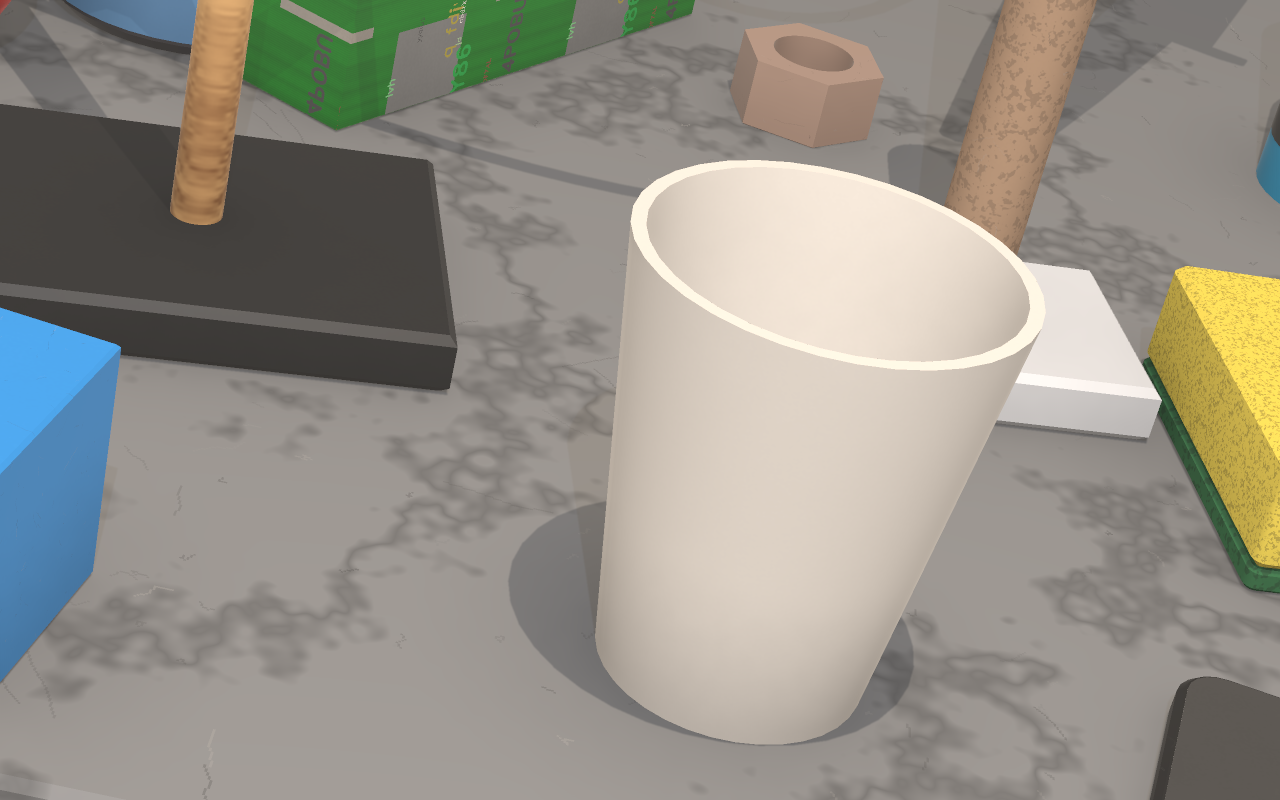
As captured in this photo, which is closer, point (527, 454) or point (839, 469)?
point (839, 469)

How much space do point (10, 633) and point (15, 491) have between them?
0.04 meters

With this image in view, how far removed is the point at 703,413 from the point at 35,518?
0.12 meters

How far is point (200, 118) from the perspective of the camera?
0.62 m

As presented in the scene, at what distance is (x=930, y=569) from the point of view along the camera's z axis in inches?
23.60

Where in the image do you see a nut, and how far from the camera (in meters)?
[806,85], 0.776 meters

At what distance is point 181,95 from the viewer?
72.8cm

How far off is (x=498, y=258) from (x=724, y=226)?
15.6cm

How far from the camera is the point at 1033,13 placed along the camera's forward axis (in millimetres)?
631

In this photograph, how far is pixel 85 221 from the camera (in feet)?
2.05

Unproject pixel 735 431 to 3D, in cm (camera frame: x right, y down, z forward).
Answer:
(1.7, 0.6, 48.7)

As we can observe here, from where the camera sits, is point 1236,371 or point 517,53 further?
point 517,53

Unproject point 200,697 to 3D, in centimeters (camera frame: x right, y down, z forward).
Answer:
(-8.3, 5.6, 50.7)

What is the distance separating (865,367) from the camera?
473 millimetres

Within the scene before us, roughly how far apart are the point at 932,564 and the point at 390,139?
0.21 meters

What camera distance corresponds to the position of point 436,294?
0.63m

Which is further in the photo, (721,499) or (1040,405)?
(1040,405)

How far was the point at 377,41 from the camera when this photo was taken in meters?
0.72
